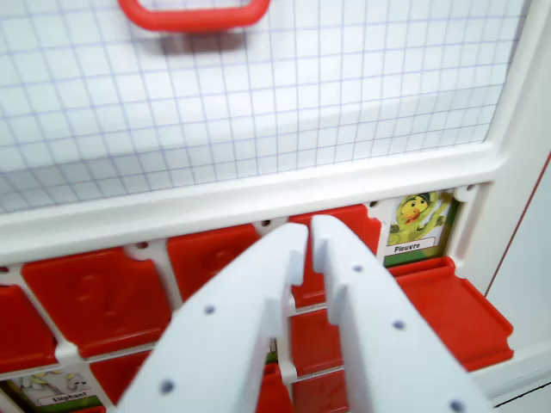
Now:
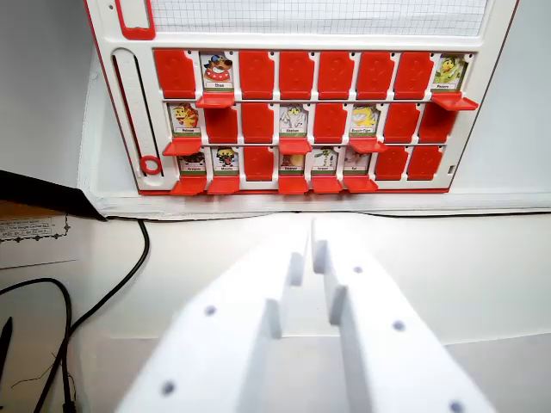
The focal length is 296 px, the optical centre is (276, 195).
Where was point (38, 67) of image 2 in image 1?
out of view
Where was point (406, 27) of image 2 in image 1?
[287, 155]
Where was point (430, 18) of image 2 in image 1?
[352, 121]
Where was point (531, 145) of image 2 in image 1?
out of view
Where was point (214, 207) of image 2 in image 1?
out of view
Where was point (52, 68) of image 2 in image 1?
out of view
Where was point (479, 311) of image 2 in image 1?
out of view
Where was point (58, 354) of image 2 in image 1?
out of view
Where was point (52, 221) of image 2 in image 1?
out of view
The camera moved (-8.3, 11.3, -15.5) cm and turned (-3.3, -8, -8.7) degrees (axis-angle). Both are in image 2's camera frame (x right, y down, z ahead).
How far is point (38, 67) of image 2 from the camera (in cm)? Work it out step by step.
Match in image 1: out of view, so can't triangulate
Depth by eye ≈ 24.8 cm
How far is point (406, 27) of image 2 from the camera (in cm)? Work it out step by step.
Match in image 1: (287, 155)
Lens distortion: small
Without the rotation = (287, 155) rotated by (3.3, 8, 8.7) degrees = (336, 142)
Parallax in y = 142 − 27 = 115 px
Pixels from centre = 142 − 195 = -53 px
Depth = (focal length × move down − pixels from centre × move ahead) ÷ parallax = (296 × 11.3 − (-53) × (-15.5)) ÷ 115 = (3344.8 − 821.5) ÷ 115 = 2523.3 ÷ 115 = 21.9 cm
